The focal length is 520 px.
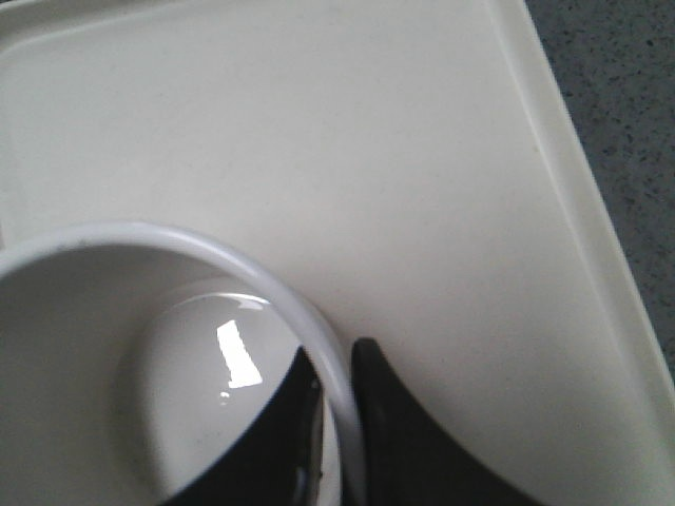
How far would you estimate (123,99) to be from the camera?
0.195 metres

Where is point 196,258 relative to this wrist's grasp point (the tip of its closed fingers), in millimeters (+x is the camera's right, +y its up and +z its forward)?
(-36, 28, 9)

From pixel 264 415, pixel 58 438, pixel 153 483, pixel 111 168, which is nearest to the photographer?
pixel 264 415

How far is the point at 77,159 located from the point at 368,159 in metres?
0.106

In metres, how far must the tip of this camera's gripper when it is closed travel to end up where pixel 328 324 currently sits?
0.069

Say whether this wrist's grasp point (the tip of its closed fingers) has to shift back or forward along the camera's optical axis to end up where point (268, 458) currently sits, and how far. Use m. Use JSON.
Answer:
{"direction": "back", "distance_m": 0.045}

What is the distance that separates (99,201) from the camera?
0.188 metres

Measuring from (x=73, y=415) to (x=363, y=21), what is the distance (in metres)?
0.170

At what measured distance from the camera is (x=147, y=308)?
0.166 m

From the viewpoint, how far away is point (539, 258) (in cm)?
19.4

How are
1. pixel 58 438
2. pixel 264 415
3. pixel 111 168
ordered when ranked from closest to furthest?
pixel 264 415
pixel 58 438
pixel 111 168

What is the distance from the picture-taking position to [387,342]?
0.186 meters

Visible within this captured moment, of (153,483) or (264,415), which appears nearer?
(264,415)

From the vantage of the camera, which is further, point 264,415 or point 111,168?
point 111,168

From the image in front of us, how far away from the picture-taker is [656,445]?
184 mm

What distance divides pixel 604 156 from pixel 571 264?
0.149 feet

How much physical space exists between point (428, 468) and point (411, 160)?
0.144 metres

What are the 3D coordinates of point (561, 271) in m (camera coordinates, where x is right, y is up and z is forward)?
(0.084, -0.011, 0.193)

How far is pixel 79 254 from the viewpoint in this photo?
11.1 centimetres

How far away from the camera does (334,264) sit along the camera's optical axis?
0.622 feet

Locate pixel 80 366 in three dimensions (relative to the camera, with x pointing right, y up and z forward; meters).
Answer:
(-0.073, -0.036, 0.151)

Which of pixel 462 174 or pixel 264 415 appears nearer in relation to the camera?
pixel 264 415

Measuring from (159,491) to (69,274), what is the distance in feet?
0.292

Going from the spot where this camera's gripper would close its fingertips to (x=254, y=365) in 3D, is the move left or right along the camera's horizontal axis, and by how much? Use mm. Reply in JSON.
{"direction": "left", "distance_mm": 30}

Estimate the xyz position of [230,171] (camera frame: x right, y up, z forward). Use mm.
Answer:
(-38, 26, 193)

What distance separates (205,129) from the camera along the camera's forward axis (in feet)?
0.639

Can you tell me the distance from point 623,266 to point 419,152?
83 mm
